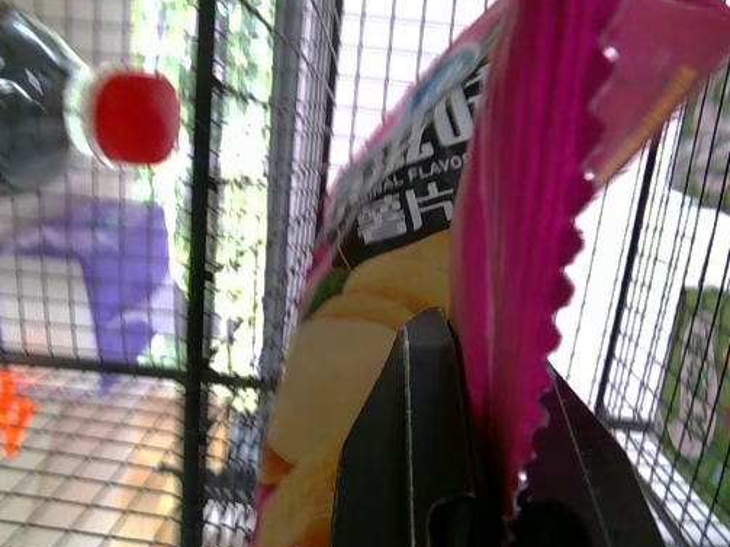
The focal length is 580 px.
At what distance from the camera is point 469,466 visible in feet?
0.199

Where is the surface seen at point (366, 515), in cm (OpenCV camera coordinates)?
(0.0, 2.6, 6.0)

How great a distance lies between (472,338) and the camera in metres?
0.072

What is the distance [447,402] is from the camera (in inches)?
2.67

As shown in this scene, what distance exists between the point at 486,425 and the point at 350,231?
87 millimetres

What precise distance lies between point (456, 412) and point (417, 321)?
2.2cm

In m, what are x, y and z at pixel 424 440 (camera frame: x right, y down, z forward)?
(0.007, 0.019, 0.064)

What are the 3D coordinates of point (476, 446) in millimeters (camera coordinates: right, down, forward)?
(13, 20, 65)

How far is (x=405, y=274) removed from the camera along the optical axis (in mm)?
115

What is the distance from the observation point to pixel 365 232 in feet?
0.460

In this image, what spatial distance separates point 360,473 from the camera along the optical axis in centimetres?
6.4

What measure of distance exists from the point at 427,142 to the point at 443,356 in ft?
0.255

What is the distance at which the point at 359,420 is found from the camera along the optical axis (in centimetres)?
7.0

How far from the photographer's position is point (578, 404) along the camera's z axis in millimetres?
74

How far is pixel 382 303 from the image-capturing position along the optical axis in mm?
120
